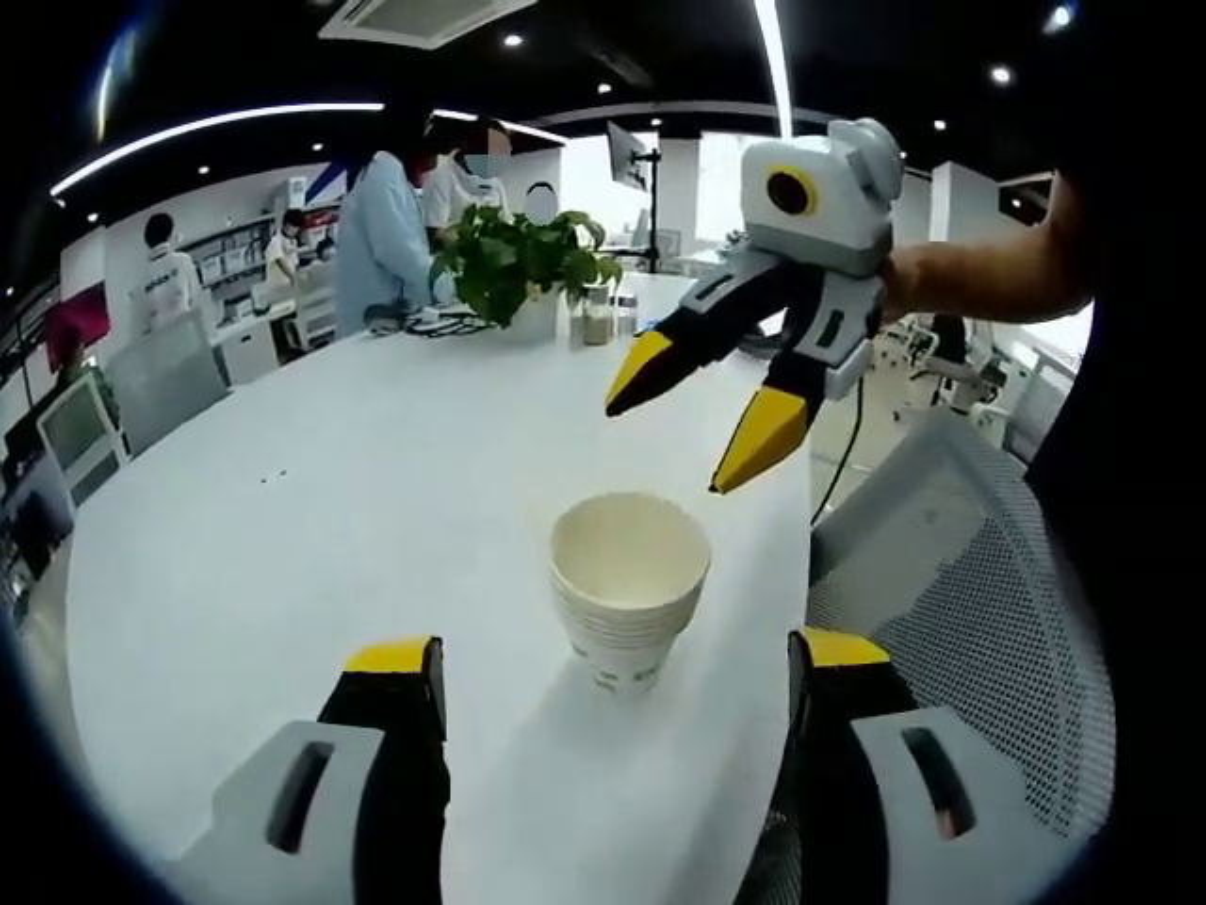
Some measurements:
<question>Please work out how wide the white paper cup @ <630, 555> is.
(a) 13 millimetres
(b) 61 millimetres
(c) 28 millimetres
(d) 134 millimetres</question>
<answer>(b)</answer>
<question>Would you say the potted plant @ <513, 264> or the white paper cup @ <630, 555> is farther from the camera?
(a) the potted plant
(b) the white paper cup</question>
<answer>(a)</answer>
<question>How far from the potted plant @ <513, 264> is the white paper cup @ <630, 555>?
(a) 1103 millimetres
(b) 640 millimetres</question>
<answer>(b)</answer>
